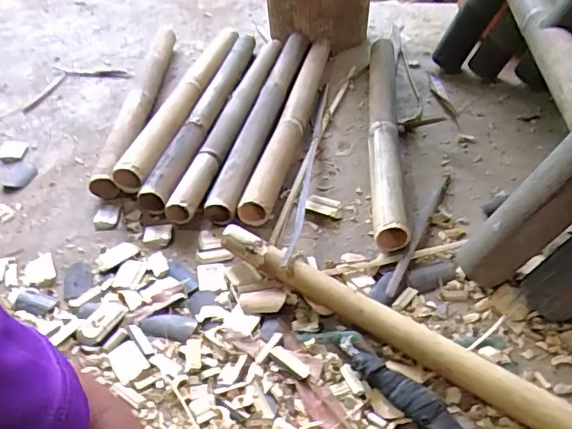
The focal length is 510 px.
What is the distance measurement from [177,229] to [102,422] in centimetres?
54.5

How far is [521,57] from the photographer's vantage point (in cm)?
104.0

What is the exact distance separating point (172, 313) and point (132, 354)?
75 millimetres

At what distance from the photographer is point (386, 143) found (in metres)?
0.859

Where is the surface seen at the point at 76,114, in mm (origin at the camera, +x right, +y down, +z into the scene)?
(-452, -216, 1097)

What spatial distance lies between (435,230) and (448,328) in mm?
174

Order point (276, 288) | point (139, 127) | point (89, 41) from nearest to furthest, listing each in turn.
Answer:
point (276, 288) → point (139, 127) → point (89, 41)

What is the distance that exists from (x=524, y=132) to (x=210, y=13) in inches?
36.33

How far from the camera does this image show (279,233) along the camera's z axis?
2.637 ft

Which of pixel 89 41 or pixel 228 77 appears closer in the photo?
pixel 228 77

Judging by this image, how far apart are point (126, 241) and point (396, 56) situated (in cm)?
74.5

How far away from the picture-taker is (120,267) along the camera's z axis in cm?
75.0

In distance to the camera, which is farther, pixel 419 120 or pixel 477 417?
pixel 419 120

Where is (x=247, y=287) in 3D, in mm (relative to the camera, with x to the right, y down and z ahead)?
(-53, 101, 707)

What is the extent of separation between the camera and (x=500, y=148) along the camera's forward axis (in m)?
0.902

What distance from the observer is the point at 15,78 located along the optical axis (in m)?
1.225

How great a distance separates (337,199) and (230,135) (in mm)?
234

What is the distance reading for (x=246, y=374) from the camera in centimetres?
60.6

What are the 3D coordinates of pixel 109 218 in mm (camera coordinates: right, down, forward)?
(-290, 6, 836)

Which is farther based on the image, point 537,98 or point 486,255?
point 537,98

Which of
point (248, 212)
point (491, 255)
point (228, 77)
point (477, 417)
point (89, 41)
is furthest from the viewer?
point (89, 41)

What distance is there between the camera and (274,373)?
0.606 meters

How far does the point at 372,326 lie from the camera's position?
0.608 meters
